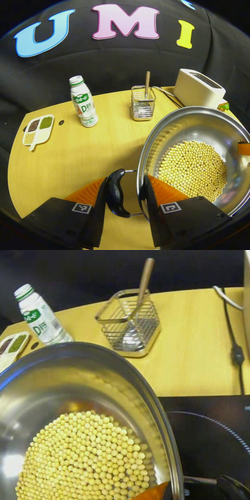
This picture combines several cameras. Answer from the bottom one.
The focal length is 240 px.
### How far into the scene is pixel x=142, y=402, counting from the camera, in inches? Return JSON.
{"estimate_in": 6.6}

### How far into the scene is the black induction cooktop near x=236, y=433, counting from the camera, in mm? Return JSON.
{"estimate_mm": 222}

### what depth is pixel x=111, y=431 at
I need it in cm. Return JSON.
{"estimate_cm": 22.2}

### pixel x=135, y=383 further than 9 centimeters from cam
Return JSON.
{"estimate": true}

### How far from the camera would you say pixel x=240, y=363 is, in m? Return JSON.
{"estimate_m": 0.319}

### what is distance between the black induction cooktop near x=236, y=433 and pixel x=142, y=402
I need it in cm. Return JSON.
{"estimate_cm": 12.9}

